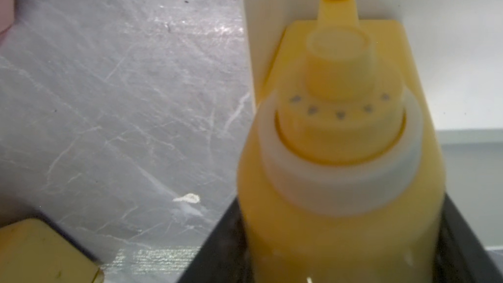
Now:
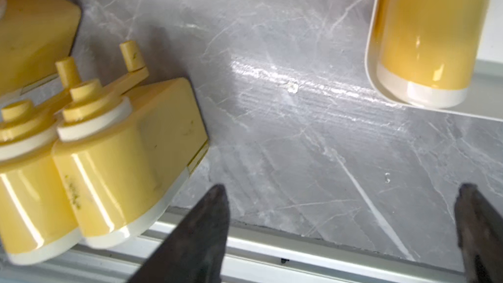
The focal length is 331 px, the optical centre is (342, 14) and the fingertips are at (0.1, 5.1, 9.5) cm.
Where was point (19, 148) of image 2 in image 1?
out of view
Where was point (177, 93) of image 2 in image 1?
[24, 244]
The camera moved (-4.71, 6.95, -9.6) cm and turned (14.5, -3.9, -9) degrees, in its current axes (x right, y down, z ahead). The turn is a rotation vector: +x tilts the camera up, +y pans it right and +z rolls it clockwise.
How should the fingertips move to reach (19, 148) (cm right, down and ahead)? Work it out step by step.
Same point in image 1: out of view, so can't triangulate
Estimated depth ~ 18.6 cm
Right of the camera ~ -18.2 cm
Down from the camera ~ 7.0 cm
Offset = (right, down, depth) - fingertips = (-18.2, 7.0, 18.6) - (0.1, 5.1, 9.5) = (-18.3, 1.9, 9.1) cm
Between the fingers? no
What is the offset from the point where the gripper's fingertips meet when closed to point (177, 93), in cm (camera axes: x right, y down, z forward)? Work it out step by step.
Same point in image 1: (24, 244)
Lens distortion: small
Without the rotation = (24, 244) rotated by (-14.5, 3.9, 9) degrees = (-39, 307)
Parallax in x = -39 - 177 = -216 px
Pixels from centre = -39 - 342 = -381 px
Depth = (focal length * move right - pixels from centre * move ahead) / parallax = (331 * (-4.71) - (-381) * (-9.6)) / (-216) = (-1559.01 - 3657.6) / (-216) = -5216.61 / (-216) = 24.2 cm
Right of the camera ~ -12.1 cm
Down from the camera ~ 5.4 cm
Offset = (right, down, depth) - fingertips = (-12.1, 5.4, 24.2) - (0.1, 5.1, 9.5) = (-12.2, 0.3, 14.7) cm
Between the fingers? no
